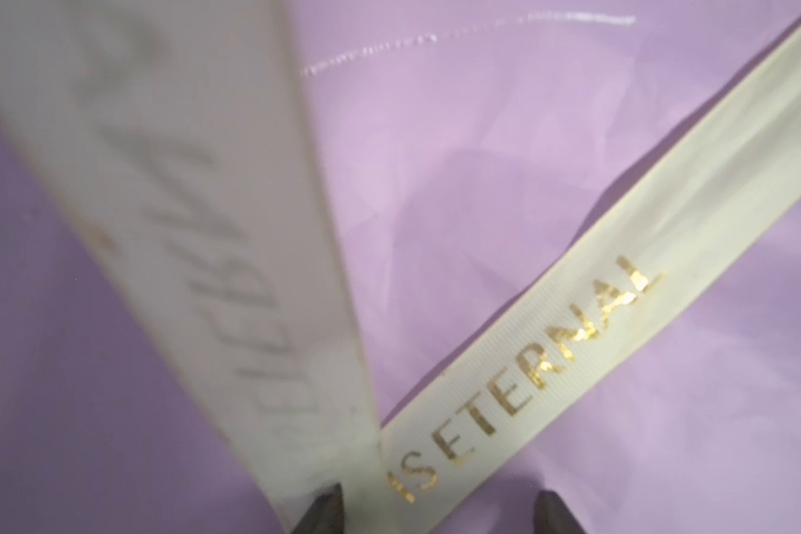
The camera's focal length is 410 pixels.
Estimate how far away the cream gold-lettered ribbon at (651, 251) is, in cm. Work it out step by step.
Actual size ≈ 2.5 cm
Edge pixels: (611, 209), (696, 297)
Size in pixels = √((696 - 611)² + (297 - 209)²) = 122 px
Depth = focal length · actual size / size in pixels = 410 · 2.5 / 122 = 8.4 cm
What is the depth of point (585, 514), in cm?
9.5
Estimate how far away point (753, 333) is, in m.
0.086
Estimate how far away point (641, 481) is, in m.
0.093
